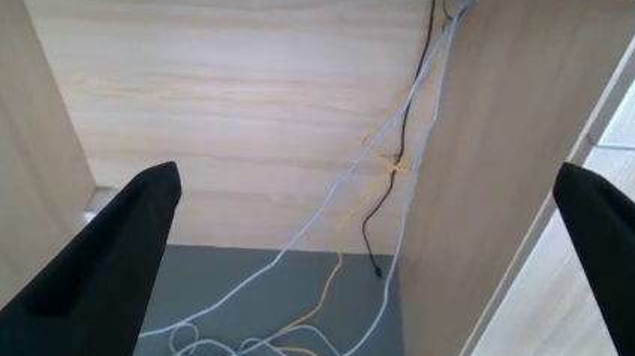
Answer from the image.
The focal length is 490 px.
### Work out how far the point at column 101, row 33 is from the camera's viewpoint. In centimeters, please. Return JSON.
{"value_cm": 91}

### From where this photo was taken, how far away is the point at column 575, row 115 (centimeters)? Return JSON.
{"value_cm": 43}

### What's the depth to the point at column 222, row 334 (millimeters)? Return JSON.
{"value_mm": 1133}

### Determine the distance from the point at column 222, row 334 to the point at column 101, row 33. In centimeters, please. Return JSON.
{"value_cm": 67}

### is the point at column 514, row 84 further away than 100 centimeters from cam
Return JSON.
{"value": false}

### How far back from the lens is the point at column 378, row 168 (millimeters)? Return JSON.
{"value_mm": 1079}

